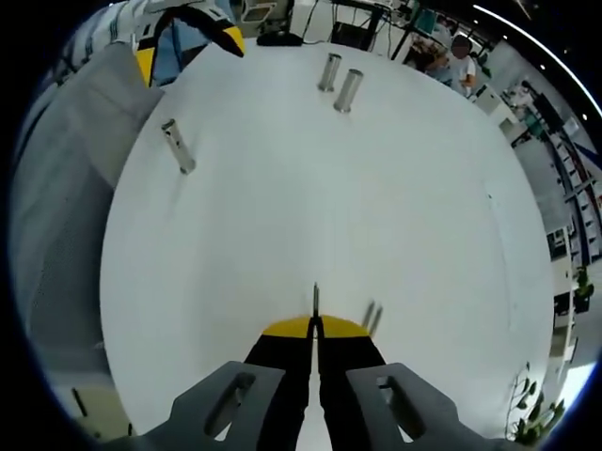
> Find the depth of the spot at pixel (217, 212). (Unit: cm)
Roughly 16 cm from the viewpoint.
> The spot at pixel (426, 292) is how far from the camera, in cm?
The spot at pixel (426, 292) sits about 18 cm away.
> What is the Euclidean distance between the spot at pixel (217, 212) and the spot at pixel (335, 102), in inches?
approx 9 in
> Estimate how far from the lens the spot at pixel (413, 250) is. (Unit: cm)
The depth is 19 cm.
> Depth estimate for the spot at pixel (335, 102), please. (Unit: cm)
Depth: 25 cm.
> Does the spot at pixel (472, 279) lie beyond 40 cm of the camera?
nope
